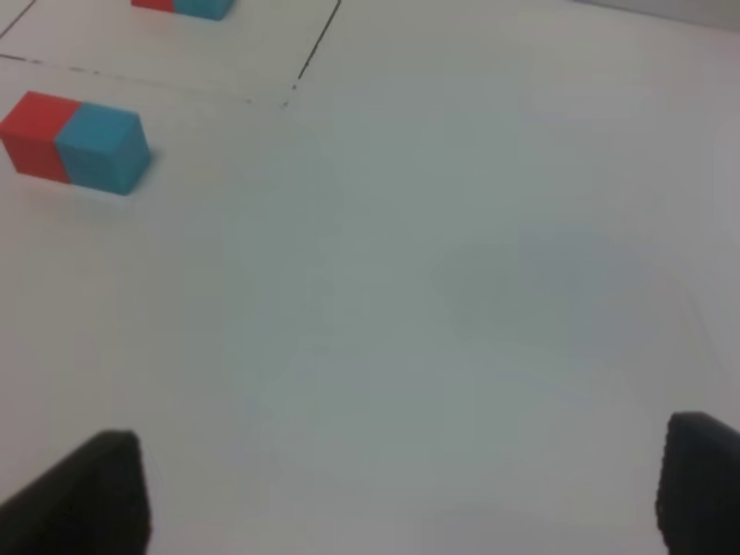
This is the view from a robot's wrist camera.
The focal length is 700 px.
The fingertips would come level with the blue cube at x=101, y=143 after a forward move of 38.6 cm.
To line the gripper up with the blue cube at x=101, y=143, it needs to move 17.5 cm to the left.
